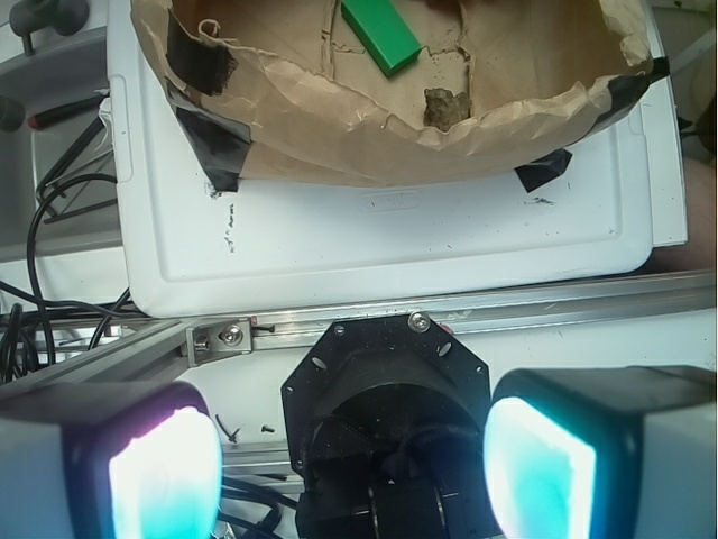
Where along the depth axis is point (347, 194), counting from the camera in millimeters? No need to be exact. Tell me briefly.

It's roughly 273 mm from the lens.

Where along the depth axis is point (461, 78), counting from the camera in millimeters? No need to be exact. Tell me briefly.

It's roughly 248 mm from the lens.

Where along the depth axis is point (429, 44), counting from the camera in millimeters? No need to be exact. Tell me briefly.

It's roughly 249 mm from the lens.

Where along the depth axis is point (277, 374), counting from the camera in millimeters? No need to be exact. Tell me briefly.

It's roughly 297 mm from the lens.

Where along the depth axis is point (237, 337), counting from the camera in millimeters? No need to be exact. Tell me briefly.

It's roughly 278 mm from the lens.

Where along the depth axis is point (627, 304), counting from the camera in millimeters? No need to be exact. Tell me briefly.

It's roughly 271 mm from the lens.

